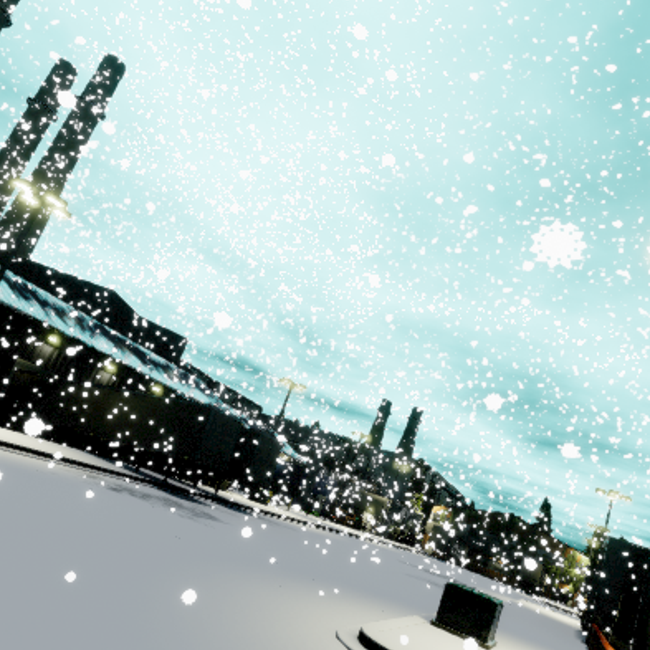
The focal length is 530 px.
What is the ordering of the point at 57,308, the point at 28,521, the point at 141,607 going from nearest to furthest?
the point at 141,607 < the point at 28,521 < the point at 57,308

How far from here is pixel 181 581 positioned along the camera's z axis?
927 cm

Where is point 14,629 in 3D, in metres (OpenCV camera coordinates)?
(-3.04, 3.02, 5.08)

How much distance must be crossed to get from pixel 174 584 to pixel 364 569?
51.5 ft

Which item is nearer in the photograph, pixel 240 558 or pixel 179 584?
pixel 179 584

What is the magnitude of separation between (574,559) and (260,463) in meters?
65.2

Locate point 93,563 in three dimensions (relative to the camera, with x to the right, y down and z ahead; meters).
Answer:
(-3.75, 3.93, 8.46)

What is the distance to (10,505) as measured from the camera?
416 inches

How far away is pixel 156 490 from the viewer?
24.3 meters

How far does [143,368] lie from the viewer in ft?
115

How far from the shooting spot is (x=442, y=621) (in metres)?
12.5

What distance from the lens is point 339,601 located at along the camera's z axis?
505 inches

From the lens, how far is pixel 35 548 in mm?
8180

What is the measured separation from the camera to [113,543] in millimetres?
10388

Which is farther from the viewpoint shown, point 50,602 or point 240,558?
point 240,558

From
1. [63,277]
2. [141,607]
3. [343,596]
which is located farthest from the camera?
[63,277]

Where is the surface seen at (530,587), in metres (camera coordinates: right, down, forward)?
(29.34, 37.89, 71.22)

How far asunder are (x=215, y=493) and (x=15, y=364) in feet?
48.5

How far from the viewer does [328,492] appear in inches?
2746

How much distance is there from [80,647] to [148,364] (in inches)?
1319

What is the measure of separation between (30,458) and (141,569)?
40.9ft

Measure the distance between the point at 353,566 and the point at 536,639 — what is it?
785 cm

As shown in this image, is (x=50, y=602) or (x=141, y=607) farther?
(x=141, y=607)
